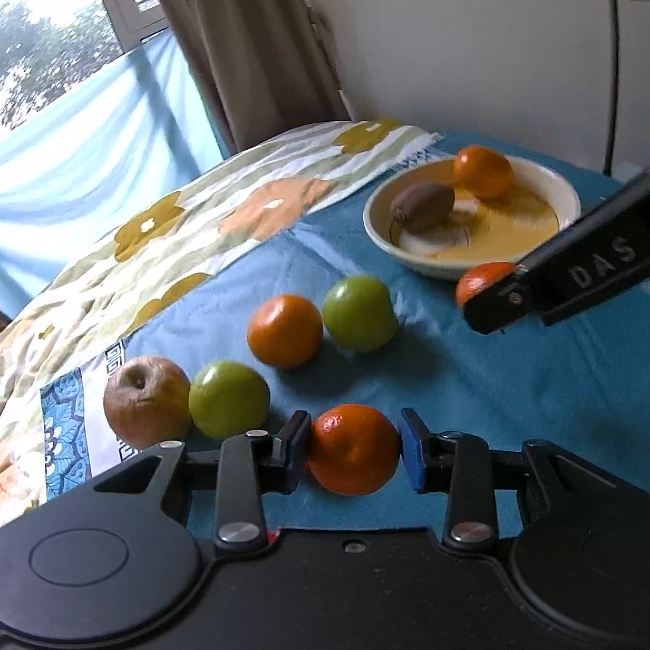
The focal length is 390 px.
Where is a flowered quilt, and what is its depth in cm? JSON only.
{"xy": [196, 230], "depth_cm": 95.5}
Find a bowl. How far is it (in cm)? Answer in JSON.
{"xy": [547, 184], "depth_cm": 34.3}
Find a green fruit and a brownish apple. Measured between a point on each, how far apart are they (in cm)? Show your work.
Green fruit: at (357, 313), depth ≈ 26.4 cm
Brownish apple: at (146, 394), depth ≈ 24.1 cm
Difference in the image plane ≈ 15.5 cm
Depth difference = 26.4 − 24.1 = 2.3 cm
Total distance = √(difference in the image plane² + depth difference²) = √(15.5² + 2.3²) = 15.7 cm
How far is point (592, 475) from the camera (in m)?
0.077
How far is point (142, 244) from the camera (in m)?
1.021
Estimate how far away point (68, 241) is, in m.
1.264
